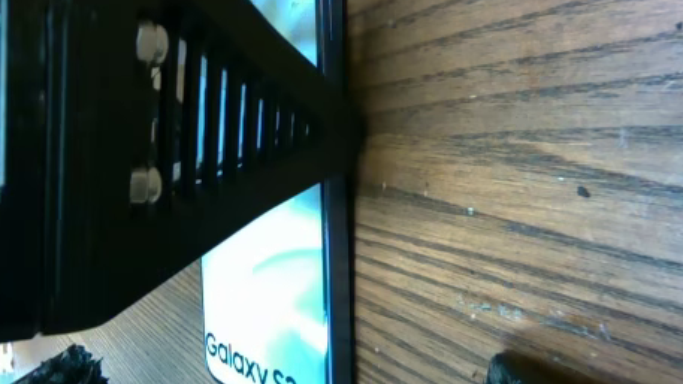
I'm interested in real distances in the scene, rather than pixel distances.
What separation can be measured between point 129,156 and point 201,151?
19 mm

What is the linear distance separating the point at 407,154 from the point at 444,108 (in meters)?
0.014

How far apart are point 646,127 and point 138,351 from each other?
0.257 metres

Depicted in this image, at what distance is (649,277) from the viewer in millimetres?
81

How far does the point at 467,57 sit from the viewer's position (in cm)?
10.3

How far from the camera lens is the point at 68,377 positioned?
75 millimetres

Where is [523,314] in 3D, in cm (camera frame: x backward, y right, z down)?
(-9.7, 3.5, 2.4)

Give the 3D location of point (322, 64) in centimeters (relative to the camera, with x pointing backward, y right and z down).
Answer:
(-12.4, -0.5, -3.2)

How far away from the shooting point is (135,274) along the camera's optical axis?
0.069 metres

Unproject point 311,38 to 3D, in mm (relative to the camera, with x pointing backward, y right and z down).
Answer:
(-126, -8, -40)

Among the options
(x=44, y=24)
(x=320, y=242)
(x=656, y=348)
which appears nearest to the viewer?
(x=44, y=24)

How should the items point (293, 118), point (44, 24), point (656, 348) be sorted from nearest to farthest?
point (44, 24) → point (656, 348) → point (293, 118)

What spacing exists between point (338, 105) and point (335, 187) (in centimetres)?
2.3

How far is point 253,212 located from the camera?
0.306ft

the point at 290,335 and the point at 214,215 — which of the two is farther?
the point at 290,335

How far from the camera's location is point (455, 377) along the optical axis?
108 mm

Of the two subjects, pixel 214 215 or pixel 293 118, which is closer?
pixel 214 215

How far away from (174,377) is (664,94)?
217 mm

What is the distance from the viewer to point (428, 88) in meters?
0.110

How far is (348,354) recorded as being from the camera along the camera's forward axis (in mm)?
130

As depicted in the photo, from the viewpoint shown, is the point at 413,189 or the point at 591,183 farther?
the point at 413,189

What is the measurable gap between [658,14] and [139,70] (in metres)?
0.079

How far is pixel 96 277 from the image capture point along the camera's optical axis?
0.063m
